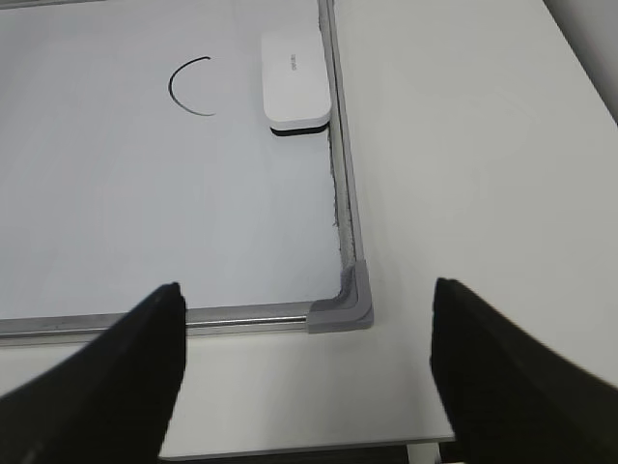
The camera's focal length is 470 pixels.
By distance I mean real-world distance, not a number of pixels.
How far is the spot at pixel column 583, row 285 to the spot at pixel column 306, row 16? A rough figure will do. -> About 389 mm
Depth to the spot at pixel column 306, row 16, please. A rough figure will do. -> About 533 mm
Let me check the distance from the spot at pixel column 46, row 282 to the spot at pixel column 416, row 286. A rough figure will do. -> About 273 mm
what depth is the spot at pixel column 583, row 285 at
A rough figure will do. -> About 330 mm
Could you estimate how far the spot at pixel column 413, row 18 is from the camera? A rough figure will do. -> About 522 mm
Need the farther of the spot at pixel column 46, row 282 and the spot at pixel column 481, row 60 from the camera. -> The spot at pixel column 481, row 60
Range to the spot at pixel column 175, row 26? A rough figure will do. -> About 537 mm
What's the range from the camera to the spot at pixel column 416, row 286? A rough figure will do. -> About 339 mm
